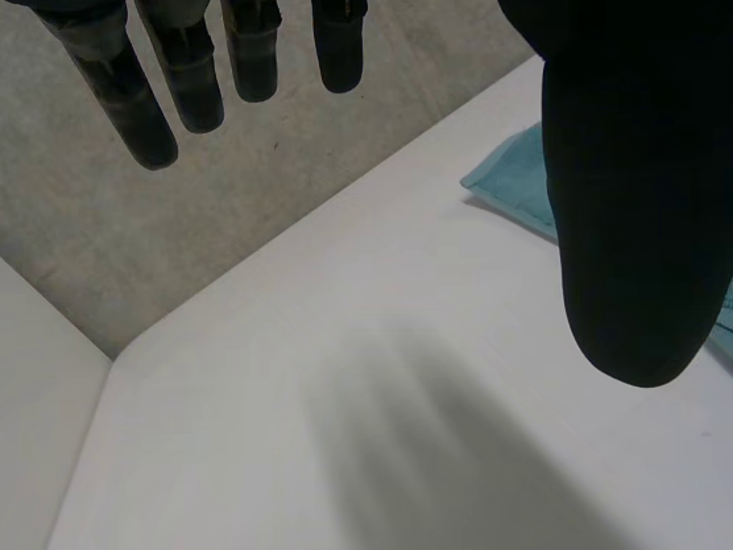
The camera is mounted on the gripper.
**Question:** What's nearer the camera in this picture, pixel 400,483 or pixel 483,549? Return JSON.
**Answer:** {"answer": "pixel 483,549"}

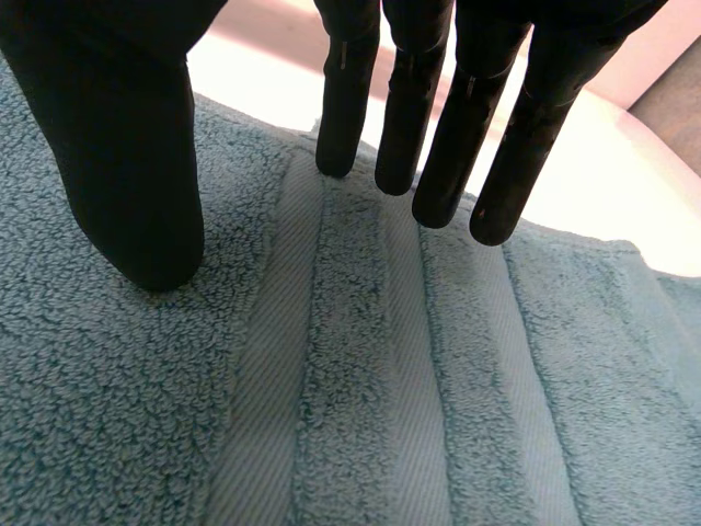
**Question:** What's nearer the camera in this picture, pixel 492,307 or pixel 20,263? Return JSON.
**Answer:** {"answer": "pixel 20,263"}

